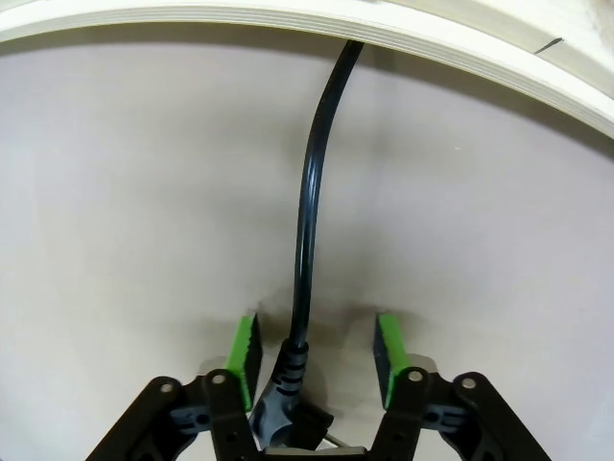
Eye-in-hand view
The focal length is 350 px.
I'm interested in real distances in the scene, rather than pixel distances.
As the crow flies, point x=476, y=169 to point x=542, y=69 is 61 millimetres.
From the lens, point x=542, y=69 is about 81 millimetres away.
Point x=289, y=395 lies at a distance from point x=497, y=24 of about 156 millimetres.
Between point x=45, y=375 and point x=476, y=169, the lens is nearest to point x=476, y=169.
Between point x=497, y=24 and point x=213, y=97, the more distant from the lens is point x=213, y=97.
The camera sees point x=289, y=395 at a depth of 138 millimetres.
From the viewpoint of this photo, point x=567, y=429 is 156 millimetres away.
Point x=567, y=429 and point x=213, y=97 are 286 millimetres apart.
